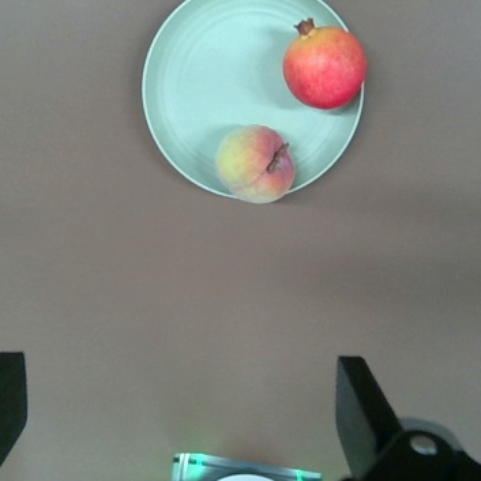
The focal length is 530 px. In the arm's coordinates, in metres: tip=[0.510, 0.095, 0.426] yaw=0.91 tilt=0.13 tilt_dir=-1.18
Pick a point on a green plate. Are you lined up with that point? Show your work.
Green plate: at (213, 81)
Spot straight below the gripper: (230, 153)
Gap right in the picture ≈ -0.020 m
Gap up in the picture ≈ 0.066 m
Picture right, in the arm's axes = (cos(yaw), sin(yaw)) = (cos(0.91), sin(0.91)) = (0.614, 0.790)
Picture up, in the arm's axes = (-sin(yaw), cos(yaw)) = (-0.790, 0.614)
Move = gap right × picture right + gap up × picture up = -0.020 × (0.614, 0.790) + 0.066 × (-0.790, 0.614) = (-0.064, 0.025) m
Target = tip + move = (0.510, 0.095) + (-0.064, 0.025) = (0.446, 0.120) m
Length of the move = √((-0.064)² + 0.025²) = 0.069 m
Lined up (within 0.02 m)? 0.069 ≥ 0.02, so no
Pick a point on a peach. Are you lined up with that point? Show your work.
Peach: at (252, 160)
Spot straight below the gripper: (230, 153)
Gap right in the picture ≈ 0.021 m
Gap up in the picture ≈ -0.005 m
Picture right, in the arm's axes = (cos(yaw), sin(yaw)) = (cos(0.91), sin(0.91)) = (0.614, 0.790)
Picture up, in the arm's axes = (-sin(yaw), cos(yaw)) = (-0.790, 0.614)
Move = gap right × picture right + gap up × picture up = 0.021 × (0.614, 0.790) + (-0.005) × (-0.790, 0.614) = (0.017, 0.014) m
Target = tip + move = (0.510, 0.095) + (0.017, 0.014) = (0.527, 0.109) m
Length of the move = √(0.017² + 0.014²) = 0.022 m
Lined up (within 0.02 m)? 0.022 ≥ 0.02, so no
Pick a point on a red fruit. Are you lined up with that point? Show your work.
Red fruit: at (324, 60)
Spot straight below the gripper: (230, 153)
Gap right in the picture ≈ 0.086 m
Gap up in the picture ≈ 0.088 m
Picture right, in the arm's axes = (cos(yaw), sin(yaw)) = (cos(0.91), sin(0.91)) = (0.614, 0.790)
Picture up, in the arm's axes = (-sin(yaw), cos(yaw)) = (-0.790, 0.614)
Move = gap right × picture right + gap up × picture up = 0.086 × (0.614, 0.790) + 0.088 × (-0.790, 0.614) = (-0.017, 0.122) m
Target = tip + move = (0.510, 0.095) + (-0.017, 0.122) = (0.493, 0.217) m
Length of the move = √((-0.017)² + 0.122²) = 0.123 m
Lined up (within 0.02 m)? 0.123 ≥ 0.02, so no
